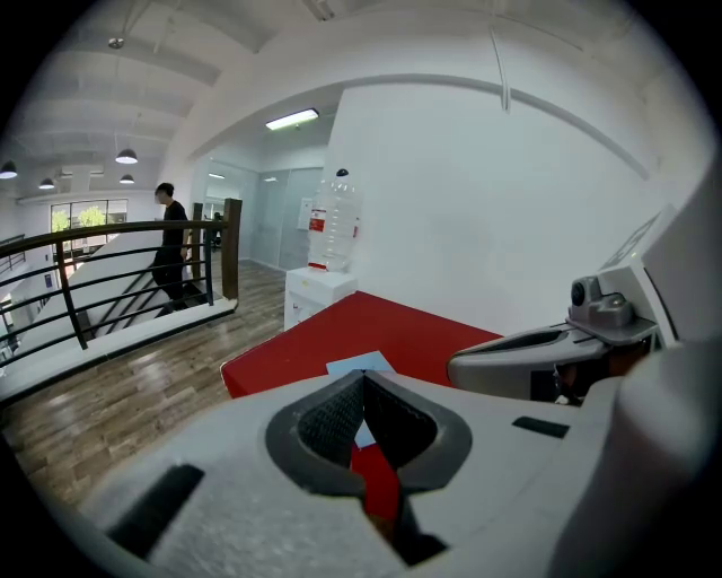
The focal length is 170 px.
(1) Please report the distance between the lens and the point at x=481, y=176. Report lengths in metres.
Solution: 0.660
(2) Give me the direct distance from the notebook at x=359, y=365 to the point at x=282, y=220. Report lengths in metres.
Solution: 4.212
(3) What's the depth of the point at x=443, y=276 in this frame in metres?
Solution: 0.826
